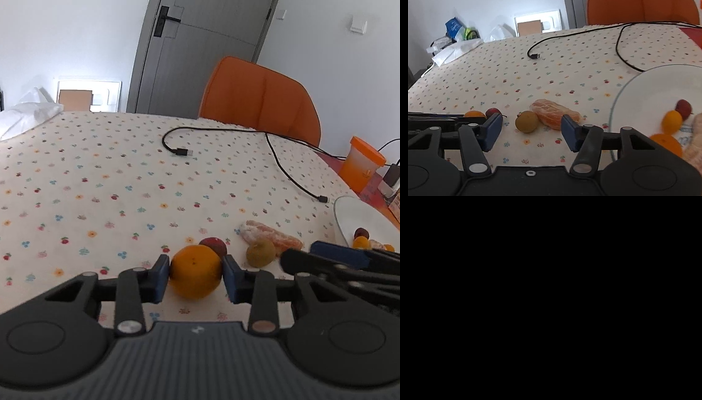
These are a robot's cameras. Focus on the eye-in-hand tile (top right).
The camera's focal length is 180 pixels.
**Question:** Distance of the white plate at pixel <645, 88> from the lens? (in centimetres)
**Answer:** About 17.6 cm

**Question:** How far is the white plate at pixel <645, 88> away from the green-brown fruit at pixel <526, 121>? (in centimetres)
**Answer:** About 14.5 cm

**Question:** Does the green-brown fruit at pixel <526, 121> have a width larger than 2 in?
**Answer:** Nope

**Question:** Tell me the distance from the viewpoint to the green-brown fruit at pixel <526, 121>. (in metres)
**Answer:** About 0.201 m

